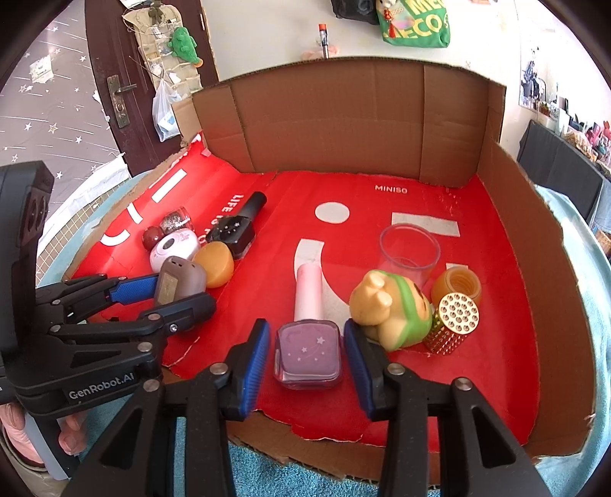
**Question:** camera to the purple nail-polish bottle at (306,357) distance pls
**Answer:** 10.6 cm

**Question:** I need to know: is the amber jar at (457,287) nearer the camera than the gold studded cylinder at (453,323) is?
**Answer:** no

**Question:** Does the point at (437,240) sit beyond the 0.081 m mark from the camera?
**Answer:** yes

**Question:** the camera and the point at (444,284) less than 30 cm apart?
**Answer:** yes

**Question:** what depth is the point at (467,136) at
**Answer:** 17.8 cm

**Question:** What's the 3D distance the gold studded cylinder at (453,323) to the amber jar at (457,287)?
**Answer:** 3.6 cm

